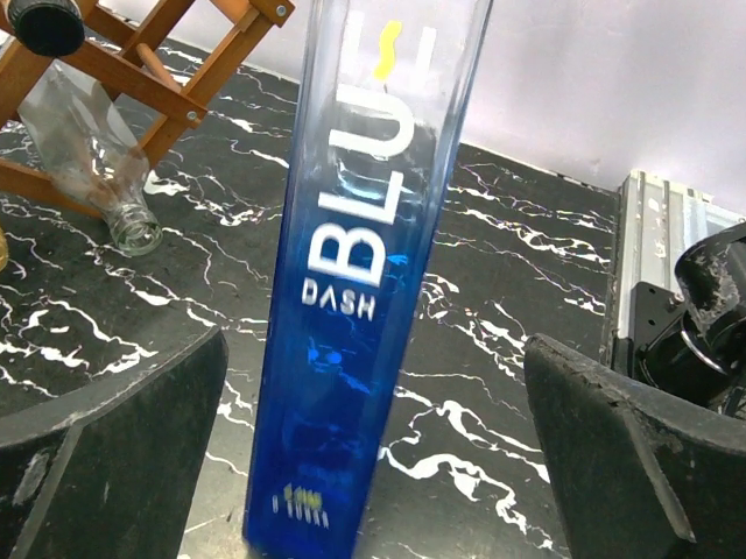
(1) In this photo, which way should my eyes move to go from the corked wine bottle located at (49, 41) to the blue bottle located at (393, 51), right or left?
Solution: right
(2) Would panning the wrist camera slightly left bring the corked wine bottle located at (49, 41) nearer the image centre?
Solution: yes
